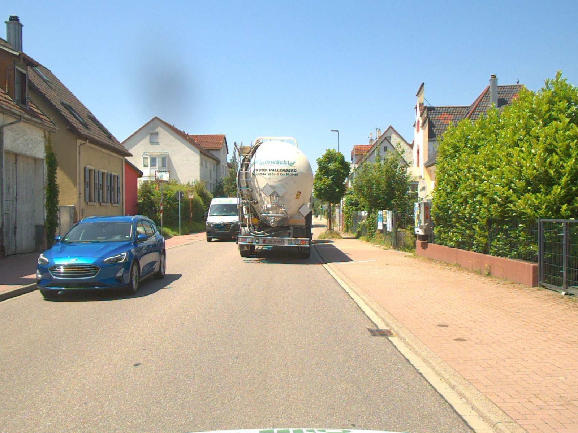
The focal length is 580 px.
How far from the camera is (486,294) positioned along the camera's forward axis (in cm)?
1077

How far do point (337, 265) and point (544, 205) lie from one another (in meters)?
7.35

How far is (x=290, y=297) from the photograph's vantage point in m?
10.9

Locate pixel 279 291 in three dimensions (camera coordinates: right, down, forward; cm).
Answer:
(-19, 144, 1176)

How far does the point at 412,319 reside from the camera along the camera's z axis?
28.0 ft

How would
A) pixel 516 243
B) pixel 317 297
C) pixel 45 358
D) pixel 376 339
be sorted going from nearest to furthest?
pixel 45 358 < pixel 376 339 < pixel 317 297 < pixel 516 243

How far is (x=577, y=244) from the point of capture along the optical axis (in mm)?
11473

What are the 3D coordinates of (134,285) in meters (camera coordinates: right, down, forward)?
(-3.02, 1.29, 11.35)

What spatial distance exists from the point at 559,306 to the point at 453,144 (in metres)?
8.18

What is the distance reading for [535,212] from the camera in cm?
1163

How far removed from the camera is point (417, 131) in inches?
2247

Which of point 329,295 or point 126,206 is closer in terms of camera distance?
point 329,295

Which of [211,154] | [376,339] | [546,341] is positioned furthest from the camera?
[211,154]

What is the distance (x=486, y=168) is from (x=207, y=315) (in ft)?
27.1

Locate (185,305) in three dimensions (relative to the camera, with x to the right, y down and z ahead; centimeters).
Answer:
(-172, 141, 964)

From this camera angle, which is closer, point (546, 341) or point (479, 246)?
point (546, 341)

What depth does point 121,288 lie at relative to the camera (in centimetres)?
1122

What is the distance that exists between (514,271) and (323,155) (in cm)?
2342

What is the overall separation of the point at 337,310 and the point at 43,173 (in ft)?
53.5

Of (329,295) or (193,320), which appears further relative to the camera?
(329,295)

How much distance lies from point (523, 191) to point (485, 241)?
89.3 inches

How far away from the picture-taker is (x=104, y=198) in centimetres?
3074

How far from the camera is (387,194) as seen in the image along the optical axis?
30234mm
